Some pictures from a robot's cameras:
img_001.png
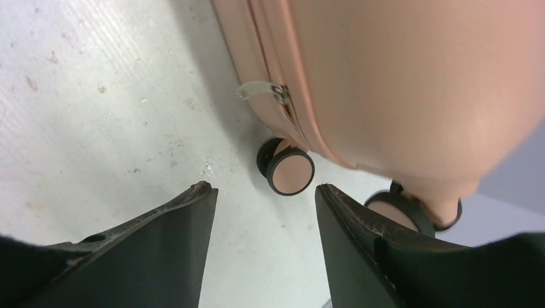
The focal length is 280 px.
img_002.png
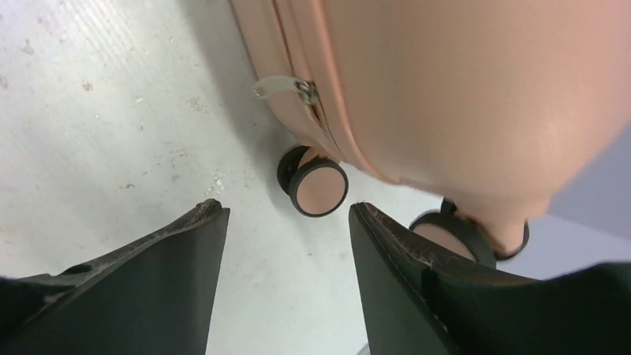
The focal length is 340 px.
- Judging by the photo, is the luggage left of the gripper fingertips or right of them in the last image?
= right
